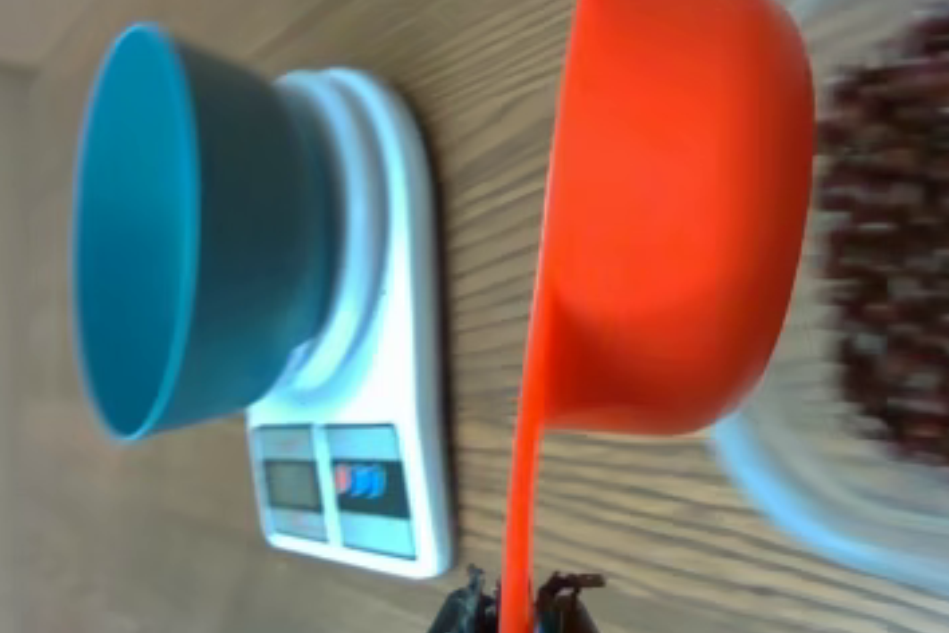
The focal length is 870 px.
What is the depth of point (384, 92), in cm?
36.5
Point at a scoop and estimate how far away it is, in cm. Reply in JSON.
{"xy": [679, 191], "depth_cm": 9.9}
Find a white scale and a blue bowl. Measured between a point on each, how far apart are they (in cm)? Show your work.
White scale: pixel (344, 427), depth ≈ 37.4 cm
Blue bowl: pixel (202, 191), depth ≈ 28.9 cm
Difference in the image plane ≈ 9.3 cm
Depth difference = 37.4 - 28.9 = 8.5 cm
Total distance = √(difference in the image plane² + depth difference²) = √(9.3² + 8.5²) = 12.6 cm
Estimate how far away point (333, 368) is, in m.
0.36
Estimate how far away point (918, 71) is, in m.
0.17
